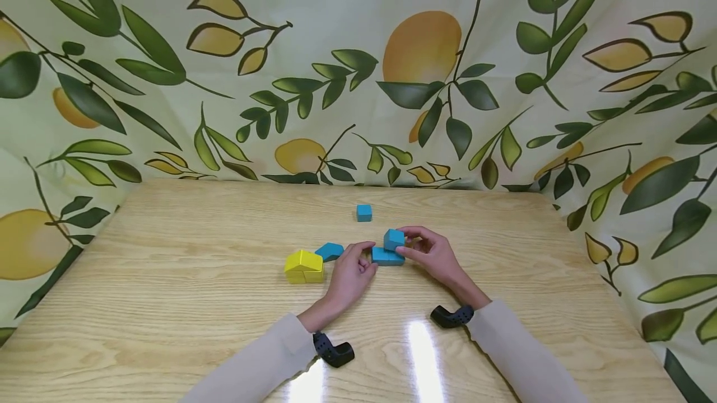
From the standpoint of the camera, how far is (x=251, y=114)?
0.461m

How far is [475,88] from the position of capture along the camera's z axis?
0.423 metres

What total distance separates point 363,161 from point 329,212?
0.482 feet

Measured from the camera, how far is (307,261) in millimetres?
414

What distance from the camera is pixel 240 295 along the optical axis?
45.1 centimetres

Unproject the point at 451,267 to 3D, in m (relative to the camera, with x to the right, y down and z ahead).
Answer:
(0.159, 0.123, 0.437)

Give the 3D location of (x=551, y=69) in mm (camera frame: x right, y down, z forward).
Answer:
(309, -233, 411)

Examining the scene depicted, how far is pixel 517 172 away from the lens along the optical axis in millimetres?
583

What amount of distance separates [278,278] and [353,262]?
14.8cm

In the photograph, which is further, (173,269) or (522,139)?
(522,139)

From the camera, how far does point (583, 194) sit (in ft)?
1.864

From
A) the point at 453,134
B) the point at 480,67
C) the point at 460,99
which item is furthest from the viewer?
the point at 453,134

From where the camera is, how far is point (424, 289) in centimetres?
47.5

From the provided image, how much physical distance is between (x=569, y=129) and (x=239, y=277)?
0.675 meters

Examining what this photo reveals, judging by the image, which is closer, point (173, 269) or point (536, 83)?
point (536, 83)

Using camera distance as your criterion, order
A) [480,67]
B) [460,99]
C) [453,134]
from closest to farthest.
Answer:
[480,67] < [460,99] < [453,134]

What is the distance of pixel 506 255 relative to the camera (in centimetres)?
52.8

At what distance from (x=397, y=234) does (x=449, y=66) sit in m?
0.303

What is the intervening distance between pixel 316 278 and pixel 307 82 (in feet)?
1.181

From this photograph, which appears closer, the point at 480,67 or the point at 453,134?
the point at 480,67

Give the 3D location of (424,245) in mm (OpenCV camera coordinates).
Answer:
(134, 95, 516)

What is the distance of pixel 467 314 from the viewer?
0.408m

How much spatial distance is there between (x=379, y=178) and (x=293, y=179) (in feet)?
0.683
